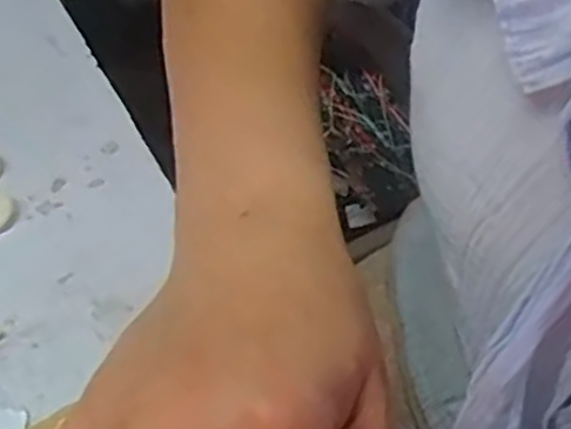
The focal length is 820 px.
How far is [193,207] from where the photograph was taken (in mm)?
276

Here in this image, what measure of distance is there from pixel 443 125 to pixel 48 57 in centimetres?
27.7

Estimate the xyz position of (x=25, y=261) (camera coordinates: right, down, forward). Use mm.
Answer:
(-118, 21, 373)

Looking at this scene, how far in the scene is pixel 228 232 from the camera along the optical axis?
0.862ft

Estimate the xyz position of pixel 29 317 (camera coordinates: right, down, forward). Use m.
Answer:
(-0.109, 0.044, 0.353)

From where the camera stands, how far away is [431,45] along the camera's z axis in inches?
11.23

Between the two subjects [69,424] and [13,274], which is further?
[13,274]

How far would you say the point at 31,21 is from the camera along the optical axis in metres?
0.493

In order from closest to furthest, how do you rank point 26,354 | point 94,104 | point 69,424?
point 69,424, point 26,354, point 94,104

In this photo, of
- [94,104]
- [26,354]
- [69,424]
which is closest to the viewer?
[69,424]

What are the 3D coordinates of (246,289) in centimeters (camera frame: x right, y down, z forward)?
(-1.2, 2.2, 24.1)

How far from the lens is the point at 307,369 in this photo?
21.7cm

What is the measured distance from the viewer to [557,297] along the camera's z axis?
0.720ft

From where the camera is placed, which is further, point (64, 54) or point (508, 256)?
point (64, 54)

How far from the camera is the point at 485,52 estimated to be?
0.256 metres

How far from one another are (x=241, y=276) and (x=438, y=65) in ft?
0.332

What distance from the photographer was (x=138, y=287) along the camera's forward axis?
14.36 inches

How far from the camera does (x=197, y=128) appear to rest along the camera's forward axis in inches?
12.42

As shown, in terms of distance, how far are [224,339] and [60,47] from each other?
300 millimetres

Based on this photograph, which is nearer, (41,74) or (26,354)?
(26,354)

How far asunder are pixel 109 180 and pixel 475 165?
8.21 inches

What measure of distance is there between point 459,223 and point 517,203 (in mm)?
31

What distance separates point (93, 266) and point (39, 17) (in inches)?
7.85
